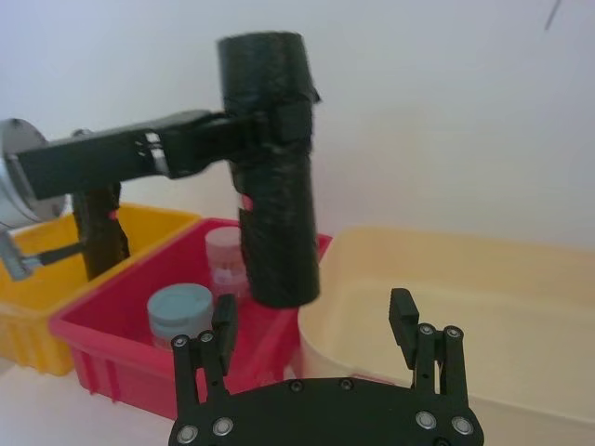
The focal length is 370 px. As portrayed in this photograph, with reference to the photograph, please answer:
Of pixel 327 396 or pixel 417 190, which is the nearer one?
pixel 327 396

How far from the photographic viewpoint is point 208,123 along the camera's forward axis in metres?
0.180

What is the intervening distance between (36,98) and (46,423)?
0.539m

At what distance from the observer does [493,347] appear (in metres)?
0.369

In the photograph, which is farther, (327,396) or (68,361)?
(68,361)

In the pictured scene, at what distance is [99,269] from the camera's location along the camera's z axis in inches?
17.39

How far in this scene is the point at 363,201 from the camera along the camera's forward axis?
1.625 ft

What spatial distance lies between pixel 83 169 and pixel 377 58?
350 millimetres

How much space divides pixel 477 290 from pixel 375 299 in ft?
0.416

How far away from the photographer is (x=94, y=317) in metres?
0.319

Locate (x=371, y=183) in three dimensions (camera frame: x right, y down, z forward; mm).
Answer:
(100, -52, 482)

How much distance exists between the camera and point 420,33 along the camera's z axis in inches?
15.67

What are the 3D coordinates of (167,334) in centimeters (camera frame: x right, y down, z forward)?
(-9.5, 8.3, 27.2)

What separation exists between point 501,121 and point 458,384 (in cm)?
37.2

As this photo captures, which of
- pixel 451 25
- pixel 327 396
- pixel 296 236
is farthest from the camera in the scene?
pixel 451 25

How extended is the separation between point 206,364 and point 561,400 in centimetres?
32.5

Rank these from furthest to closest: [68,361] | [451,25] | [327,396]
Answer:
[451,25], [68,361], [327,396]

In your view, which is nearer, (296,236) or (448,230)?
(296,236)

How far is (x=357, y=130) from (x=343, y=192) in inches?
3.38

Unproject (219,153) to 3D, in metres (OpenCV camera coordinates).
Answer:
(-0.038, -0.035, 0.183)

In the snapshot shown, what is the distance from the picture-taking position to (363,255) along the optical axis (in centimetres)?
46.6

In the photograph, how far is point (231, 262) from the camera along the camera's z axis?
391 mm

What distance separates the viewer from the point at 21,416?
285 millimetres
